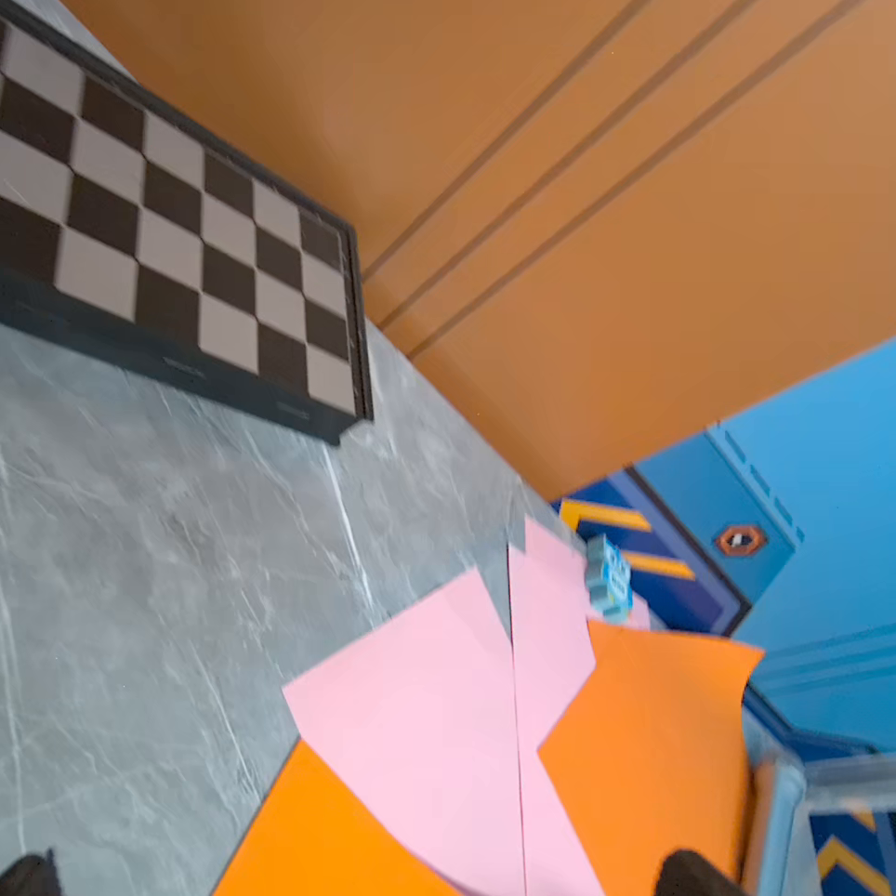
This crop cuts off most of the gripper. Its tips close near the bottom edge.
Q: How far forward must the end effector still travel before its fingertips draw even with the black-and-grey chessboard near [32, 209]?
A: around 10.1in
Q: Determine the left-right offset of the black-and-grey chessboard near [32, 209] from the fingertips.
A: 6.0in left
